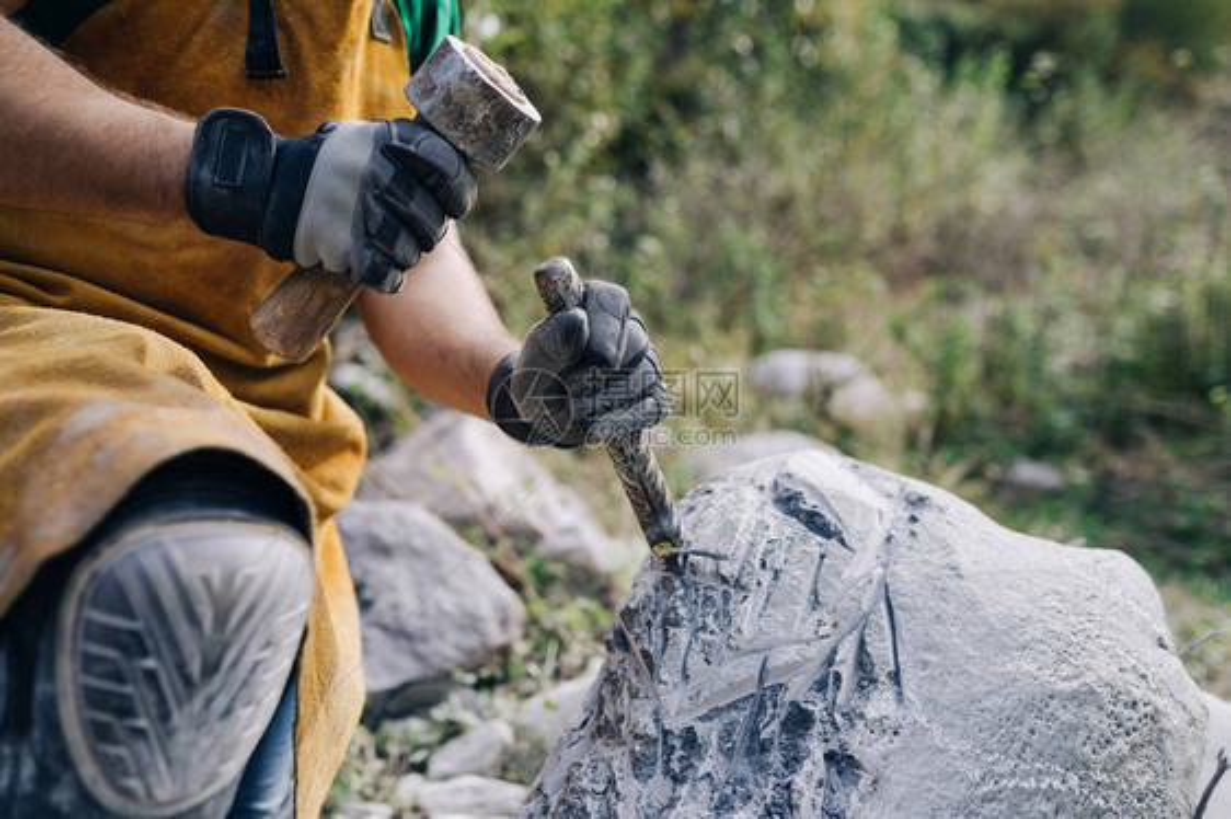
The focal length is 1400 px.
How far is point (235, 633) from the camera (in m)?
0.743
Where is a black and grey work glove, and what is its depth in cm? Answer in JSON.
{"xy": [329, 191], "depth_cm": 89.9}
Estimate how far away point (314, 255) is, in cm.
92.1
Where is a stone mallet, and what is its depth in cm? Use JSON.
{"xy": [458, 121], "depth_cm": 92.4}
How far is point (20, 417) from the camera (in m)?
0.772
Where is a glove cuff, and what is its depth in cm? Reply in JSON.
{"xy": [231, 174], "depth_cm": 89.4}
